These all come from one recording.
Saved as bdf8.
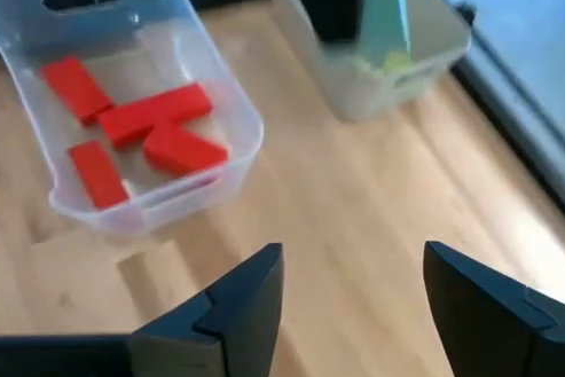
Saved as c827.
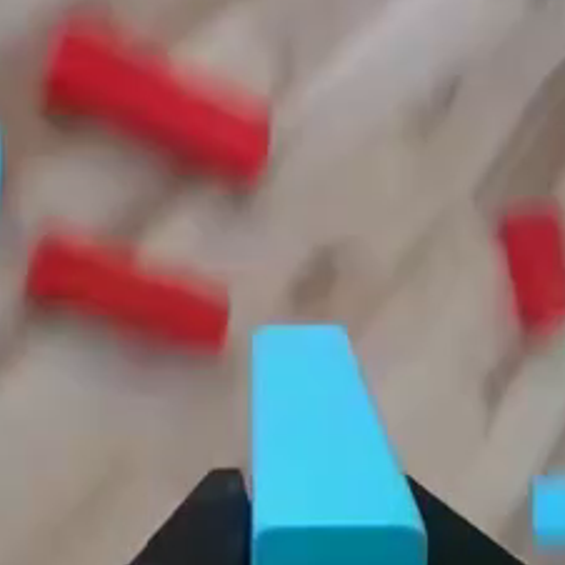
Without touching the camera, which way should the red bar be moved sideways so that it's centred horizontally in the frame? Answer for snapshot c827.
right
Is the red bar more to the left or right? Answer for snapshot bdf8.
left
